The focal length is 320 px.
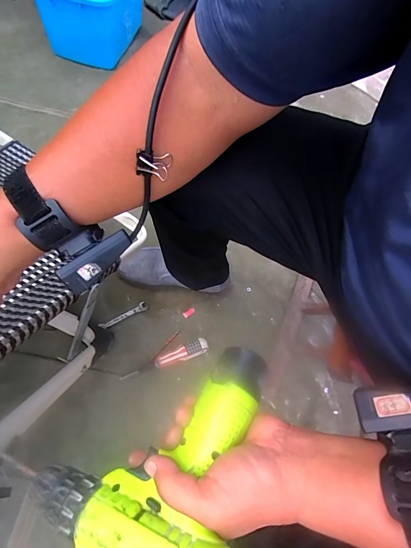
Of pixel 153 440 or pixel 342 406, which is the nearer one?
pixel 153 440

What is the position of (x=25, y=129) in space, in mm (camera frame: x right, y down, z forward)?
(-490, -394, 873)

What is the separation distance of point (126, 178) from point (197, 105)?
0.076 metres

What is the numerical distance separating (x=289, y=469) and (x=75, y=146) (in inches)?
11.12

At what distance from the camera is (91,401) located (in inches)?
23.72

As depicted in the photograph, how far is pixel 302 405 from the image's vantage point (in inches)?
26.46

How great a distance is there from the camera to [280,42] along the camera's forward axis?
0.622ft

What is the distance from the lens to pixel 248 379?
284 millimetres

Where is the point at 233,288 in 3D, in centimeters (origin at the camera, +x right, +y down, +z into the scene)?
(6.9, 3.6, 78.0)

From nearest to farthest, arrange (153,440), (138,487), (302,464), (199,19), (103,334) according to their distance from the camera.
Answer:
(199,19), (302,464), (138,487), (153,440), (103,334)

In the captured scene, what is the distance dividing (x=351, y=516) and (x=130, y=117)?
1.024 feet

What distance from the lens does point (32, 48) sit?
1043mm

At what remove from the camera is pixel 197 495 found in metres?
0.221

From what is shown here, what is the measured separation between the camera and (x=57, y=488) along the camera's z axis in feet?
0.875

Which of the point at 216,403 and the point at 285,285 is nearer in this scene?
the point at 216,403

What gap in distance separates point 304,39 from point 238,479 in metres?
0.287

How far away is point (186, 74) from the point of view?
22.5 cm

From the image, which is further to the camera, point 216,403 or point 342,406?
point 342,406

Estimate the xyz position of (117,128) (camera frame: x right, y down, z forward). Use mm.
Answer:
(-63, -104, 230)

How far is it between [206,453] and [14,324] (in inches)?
11.14

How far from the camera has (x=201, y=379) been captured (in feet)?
2.196

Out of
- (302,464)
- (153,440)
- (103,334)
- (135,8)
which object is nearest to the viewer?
(302,464)

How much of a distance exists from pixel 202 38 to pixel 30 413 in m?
0.443
